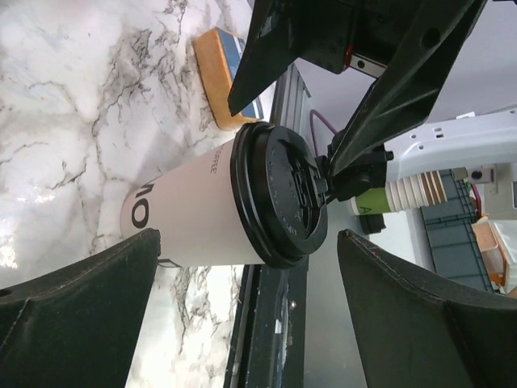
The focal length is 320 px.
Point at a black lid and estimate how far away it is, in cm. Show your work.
Location: (279, 185)
Edge pixels: (262, 123), (299, 263)
Size in the image = √((299 - 262)² + (263 - 123)²) = 145 px
True size ≈ 8.1 cm
Depth = focal length · true size / size in the image = 320 · 8.1 / 145 = 17.9 cm
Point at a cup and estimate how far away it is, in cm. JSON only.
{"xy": [245, 204], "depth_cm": 15.5}
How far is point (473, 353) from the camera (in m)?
0.057
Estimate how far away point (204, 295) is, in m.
0.274
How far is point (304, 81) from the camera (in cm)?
68.8
